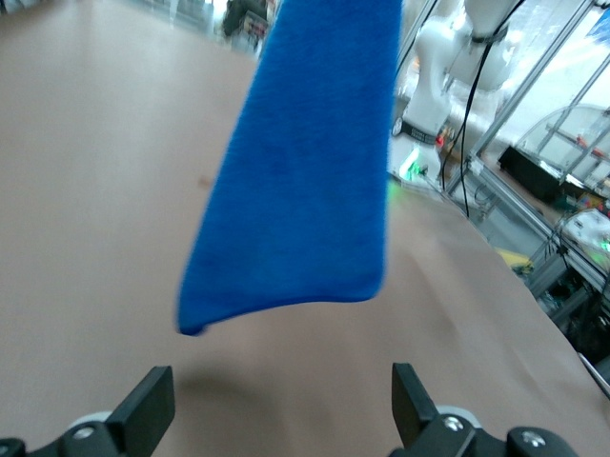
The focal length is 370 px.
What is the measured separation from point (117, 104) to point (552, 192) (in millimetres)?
1784

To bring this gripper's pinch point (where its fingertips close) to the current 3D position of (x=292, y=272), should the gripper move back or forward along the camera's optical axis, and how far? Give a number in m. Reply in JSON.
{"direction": "forward", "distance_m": 0.099}

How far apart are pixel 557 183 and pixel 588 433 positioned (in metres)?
1.439

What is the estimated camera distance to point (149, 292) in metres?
0.402

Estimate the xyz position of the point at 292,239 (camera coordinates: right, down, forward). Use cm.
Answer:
(-1.1, 0.5, 25.5)

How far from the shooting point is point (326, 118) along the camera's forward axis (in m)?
0.228

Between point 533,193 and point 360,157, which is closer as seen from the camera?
point 360,157

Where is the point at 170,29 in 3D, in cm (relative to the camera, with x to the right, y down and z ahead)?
(-49.7, -73.2, 132.1)

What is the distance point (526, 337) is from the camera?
0.670m

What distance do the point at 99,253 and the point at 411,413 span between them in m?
0.399

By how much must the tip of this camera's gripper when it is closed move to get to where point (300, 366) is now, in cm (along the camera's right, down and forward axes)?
(0.2, 8.7, 24.7)

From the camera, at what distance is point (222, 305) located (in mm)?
271

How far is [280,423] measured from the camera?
34.9 cm

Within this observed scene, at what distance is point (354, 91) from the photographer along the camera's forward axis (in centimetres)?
22.3

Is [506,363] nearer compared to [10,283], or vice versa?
[10,283]

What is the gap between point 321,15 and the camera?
0.211 metres

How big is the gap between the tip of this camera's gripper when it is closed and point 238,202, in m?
0.119

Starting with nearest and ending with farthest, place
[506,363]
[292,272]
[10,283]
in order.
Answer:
1. [292,272]
2. [10,283]
3. [506,363]

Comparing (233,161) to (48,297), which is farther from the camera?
(48,297)

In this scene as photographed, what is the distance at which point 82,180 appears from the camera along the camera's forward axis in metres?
0.497

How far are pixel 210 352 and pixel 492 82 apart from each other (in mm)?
912

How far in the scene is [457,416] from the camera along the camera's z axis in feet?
0.351

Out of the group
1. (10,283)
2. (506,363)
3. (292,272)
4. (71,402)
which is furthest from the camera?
(506,363)

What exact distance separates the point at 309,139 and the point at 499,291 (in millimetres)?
698

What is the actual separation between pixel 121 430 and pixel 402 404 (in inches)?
3.65

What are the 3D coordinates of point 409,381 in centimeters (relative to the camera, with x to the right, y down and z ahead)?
(3.6, 5.3, 13.2)

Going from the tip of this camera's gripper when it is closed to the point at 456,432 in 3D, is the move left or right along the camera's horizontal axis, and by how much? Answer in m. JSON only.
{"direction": "right", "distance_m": 0.051}
